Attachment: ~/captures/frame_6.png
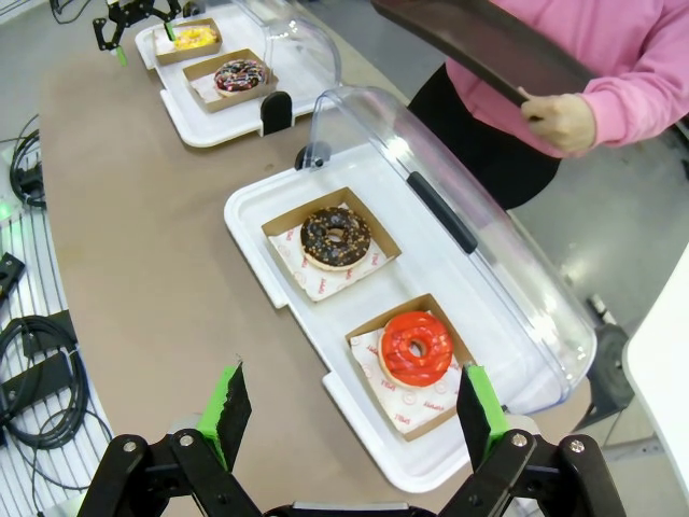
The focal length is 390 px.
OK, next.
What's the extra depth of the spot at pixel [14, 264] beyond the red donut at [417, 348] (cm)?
9.9 cm

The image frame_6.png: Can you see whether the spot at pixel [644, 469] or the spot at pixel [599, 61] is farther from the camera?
the spot at pixel [644, 469]

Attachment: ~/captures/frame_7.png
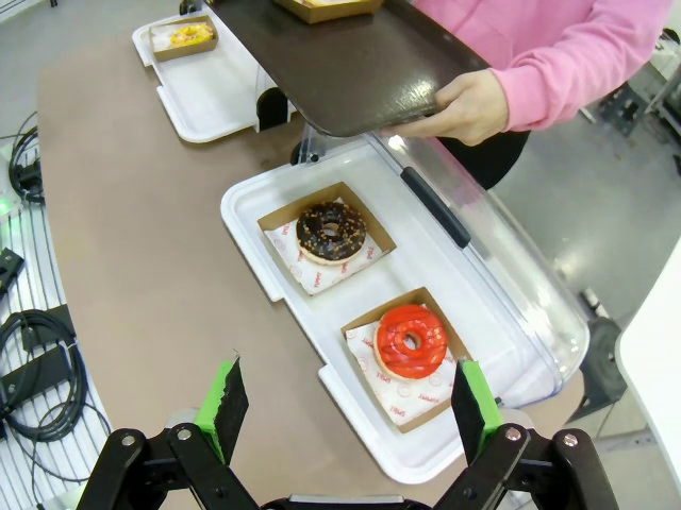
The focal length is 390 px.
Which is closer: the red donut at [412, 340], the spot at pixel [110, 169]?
the red donut at [412, 340]

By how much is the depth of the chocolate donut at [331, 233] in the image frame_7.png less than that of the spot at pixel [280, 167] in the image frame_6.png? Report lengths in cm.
8.3 cm

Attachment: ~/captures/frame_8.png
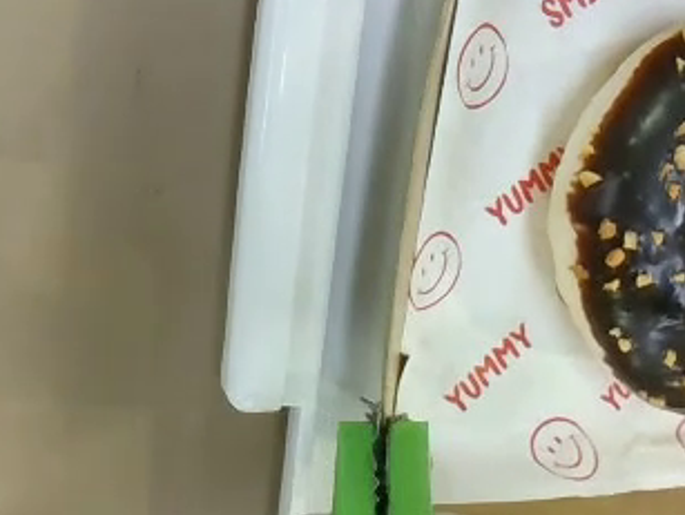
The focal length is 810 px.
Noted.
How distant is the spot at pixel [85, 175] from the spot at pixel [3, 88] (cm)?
2.5 cm

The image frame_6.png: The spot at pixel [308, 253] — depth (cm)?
49.7 cm

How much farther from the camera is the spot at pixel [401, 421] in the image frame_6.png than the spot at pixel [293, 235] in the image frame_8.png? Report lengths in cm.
28.1 cm

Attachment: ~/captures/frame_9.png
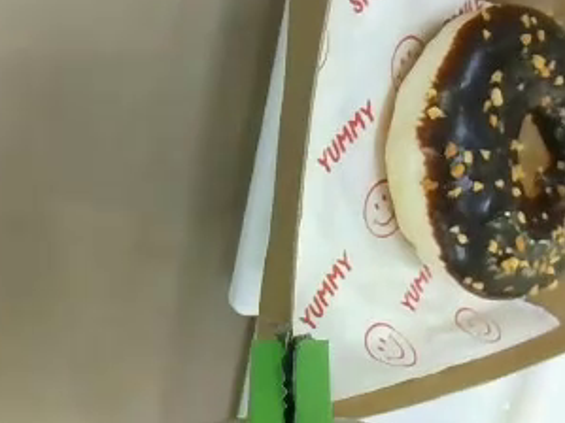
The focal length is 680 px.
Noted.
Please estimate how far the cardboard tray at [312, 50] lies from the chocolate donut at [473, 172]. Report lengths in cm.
5.7 cm

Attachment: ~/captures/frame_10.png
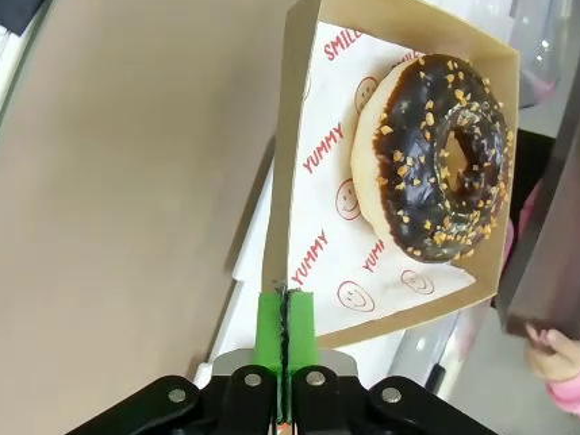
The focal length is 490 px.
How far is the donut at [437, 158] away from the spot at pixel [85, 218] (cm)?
34.2 cm

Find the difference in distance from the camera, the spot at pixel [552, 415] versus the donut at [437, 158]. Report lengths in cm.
338.2 cm

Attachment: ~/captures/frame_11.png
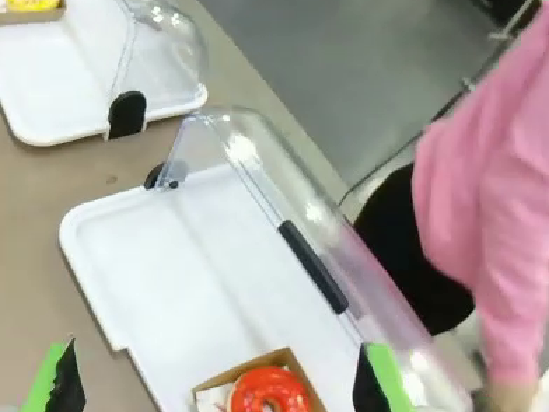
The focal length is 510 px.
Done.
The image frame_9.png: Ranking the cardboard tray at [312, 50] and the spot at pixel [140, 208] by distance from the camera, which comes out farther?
the spot at pixel [140, 208]

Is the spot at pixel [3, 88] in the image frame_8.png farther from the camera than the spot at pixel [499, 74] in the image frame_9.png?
nope

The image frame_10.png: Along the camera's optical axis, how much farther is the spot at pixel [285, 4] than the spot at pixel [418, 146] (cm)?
30.2 cm

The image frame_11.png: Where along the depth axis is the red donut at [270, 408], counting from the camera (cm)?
51.7 cm

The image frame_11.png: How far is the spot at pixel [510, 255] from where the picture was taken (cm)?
50.0 cm

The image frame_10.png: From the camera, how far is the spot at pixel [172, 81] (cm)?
43.4 cm

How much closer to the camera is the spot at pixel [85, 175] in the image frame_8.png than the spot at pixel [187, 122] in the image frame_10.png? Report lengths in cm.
29.3 cm

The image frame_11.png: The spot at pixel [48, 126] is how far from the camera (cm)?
64.0 cm

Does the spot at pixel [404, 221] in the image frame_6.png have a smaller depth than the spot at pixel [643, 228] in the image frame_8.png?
nope

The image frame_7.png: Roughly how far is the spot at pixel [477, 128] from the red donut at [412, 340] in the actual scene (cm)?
26.2 cm

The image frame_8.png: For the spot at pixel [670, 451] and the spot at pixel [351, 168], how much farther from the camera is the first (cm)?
3.4 cm

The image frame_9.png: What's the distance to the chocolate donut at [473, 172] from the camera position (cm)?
17.5 cm

